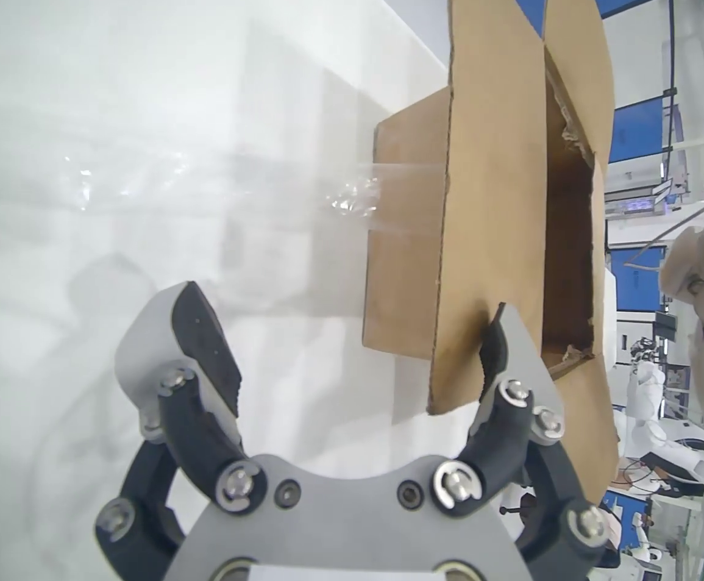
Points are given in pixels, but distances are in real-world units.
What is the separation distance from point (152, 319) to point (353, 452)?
27.2 cm

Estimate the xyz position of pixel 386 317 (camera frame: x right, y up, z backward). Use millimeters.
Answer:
(32, -25, -269)

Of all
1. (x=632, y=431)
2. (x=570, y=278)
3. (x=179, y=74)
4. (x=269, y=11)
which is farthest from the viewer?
(x=632, y=431)

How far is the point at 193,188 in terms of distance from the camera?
0.191m

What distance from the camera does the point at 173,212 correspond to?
0.183 metres

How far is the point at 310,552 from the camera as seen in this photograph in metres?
0.052

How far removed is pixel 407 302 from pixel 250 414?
0.507 feet

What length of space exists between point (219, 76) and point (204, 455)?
9.51 inches

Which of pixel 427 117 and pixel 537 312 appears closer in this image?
pixel 537 312

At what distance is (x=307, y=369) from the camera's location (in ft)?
0.838

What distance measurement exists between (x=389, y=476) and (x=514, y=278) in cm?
14.0

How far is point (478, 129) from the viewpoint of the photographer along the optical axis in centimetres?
13.3

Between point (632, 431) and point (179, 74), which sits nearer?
point (179, 74)

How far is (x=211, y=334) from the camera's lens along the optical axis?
0.325 ft

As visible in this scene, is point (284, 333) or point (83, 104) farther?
point (284, 333)

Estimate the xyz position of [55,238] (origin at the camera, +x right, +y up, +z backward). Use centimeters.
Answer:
(-15.8, 2.8, -14.5)

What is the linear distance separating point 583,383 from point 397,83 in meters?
0.365

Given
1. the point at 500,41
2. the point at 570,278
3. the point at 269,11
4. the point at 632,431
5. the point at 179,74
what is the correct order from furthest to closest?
the point at 632,431 > the point at 570,278 > the point at 269,11 > the point at 179,74 > the point at 500,41

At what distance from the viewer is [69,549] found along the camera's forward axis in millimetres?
145

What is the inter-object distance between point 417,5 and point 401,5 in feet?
0.576

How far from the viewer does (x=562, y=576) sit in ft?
0.174

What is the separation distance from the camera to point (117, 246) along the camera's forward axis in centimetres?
16.4

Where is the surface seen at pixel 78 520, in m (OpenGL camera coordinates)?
(-0.155, -0.130, -0.150)
